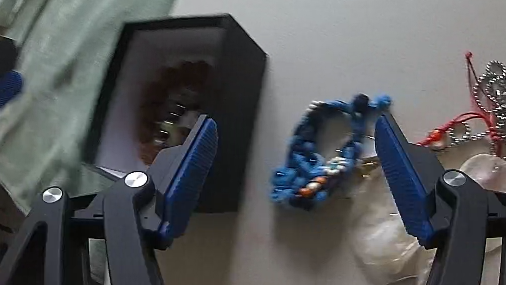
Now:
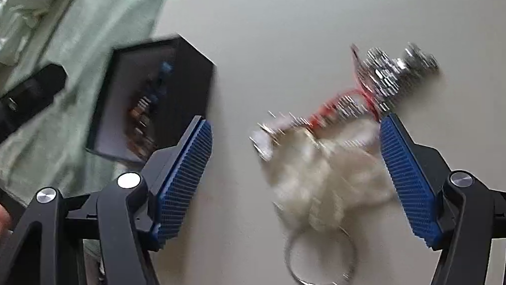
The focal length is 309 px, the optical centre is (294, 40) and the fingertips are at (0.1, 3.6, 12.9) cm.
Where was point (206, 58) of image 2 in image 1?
[258, 46]
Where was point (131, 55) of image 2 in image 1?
[150, 33]
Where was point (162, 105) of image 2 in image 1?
[205, 105]
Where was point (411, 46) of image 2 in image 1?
out of view
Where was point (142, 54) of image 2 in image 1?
[168, 33]
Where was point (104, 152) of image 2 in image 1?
[110, 153]
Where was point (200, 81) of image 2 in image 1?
[253, 77]
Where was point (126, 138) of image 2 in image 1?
[139, 143]
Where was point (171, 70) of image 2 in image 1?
[216, 58]
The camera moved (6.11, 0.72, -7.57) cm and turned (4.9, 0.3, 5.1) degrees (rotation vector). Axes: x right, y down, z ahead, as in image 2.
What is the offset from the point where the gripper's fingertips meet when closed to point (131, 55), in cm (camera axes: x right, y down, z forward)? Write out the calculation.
Same point in image 1: (150, 33)
Lens distortion: too large to triangulate
Depth by eye ≈ 29.8 cm
Right of the camera ≈ -17.5 cm
Down from the camera ≈ 1.6 cm
From the fingertips = (right, down, depth) - fingertips = (-17.5, 1.6, 29.8) - (0.1, 3.6, 12.9) = (-17.6, -2.0, 16.9) cm
Between the fingers? no
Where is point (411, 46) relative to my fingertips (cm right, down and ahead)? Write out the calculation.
Same point in image 1: out of view, so can't triangulate
Depth by eye ≈ 22.7 cm
Right of the camera ≈ 9.1 cm
Down from the camera ≈ 0.5 cm
From the fingertips = (right, down, depth) - fingertips = (9.1, 0.5, 22.7) - (0.1, 3.6, 12.9) = (9.0, -3.1, 9.8) cm
Between the fingers? no
